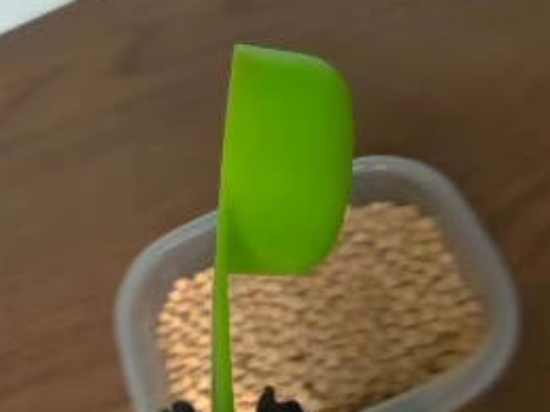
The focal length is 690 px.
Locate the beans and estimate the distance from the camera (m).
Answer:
[353,309], 0.308 m

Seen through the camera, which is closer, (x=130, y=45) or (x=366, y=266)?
(x=366, y=266)

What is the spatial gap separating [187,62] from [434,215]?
0.776ft

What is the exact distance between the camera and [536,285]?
35.3 centimetres

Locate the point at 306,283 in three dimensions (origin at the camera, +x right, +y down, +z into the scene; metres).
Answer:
(0.014, 0.036, 0.319)

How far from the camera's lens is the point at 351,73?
1.470ft

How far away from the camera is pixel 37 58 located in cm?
51.5

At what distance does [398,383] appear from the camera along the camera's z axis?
28.9 cm

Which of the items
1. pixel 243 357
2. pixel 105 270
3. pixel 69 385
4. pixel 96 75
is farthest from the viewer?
pixel 96 75

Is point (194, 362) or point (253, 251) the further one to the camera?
point (194, 362)

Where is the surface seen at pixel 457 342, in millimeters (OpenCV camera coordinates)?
(75, 57, 292)

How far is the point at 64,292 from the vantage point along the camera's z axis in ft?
1.32

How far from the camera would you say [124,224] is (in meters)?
0.42

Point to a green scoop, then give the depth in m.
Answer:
(283, 168), 0.120 m

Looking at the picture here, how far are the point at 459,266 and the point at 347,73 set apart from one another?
0.18m

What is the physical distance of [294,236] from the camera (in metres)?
0.12

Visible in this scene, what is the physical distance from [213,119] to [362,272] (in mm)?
178

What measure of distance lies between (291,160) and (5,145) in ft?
1.33

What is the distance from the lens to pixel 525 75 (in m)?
0.42
